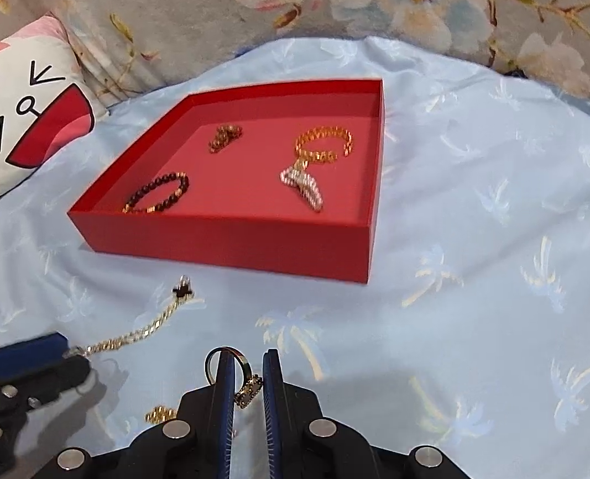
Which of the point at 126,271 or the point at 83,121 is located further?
the point at 83,121

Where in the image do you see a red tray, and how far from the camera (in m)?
[226, 253], 0.222 m

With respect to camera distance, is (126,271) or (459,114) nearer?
(126,271)

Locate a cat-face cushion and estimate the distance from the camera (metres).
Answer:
(10, 123), 0.413 metres

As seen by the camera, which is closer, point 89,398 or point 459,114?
point 89,398

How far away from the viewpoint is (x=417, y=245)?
22.8cm

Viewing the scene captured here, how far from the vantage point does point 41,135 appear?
457 millimetres

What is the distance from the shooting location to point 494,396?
0.142 m

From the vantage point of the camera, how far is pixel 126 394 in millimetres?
167

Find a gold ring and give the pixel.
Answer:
[250,390]

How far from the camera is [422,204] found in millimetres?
255

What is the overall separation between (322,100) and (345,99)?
2.6 cm

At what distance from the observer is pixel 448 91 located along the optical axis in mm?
343

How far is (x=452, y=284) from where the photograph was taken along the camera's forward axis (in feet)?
0.647

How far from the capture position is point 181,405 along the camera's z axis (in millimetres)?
83

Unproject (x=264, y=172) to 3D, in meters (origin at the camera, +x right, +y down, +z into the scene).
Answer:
(-0.028, -0.063, 0.317)

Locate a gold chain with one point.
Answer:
[137,333]

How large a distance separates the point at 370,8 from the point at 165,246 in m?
0.413

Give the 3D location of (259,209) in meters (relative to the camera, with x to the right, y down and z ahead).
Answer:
(-0.029, -0.024, 0.277)

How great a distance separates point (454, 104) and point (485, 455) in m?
0.338

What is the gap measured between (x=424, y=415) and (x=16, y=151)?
65.6 centimetres
